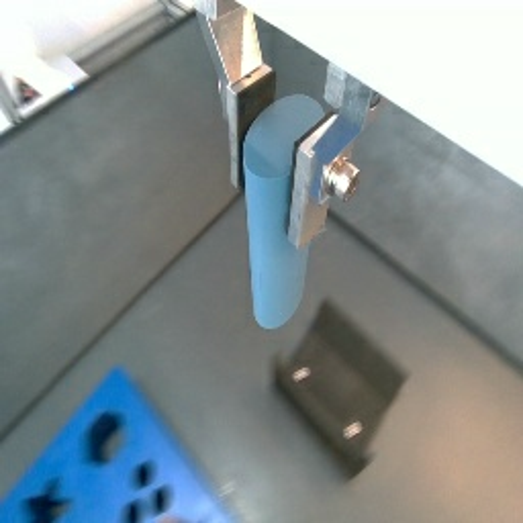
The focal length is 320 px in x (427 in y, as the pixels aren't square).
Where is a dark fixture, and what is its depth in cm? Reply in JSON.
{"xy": [338, 389], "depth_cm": 39.3}
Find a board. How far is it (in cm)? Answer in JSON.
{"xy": [90, 468], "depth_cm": 32.3}
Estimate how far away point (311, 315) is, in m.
0.446
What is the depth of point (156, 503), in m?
0.318
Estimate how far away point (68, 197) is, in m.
0.410
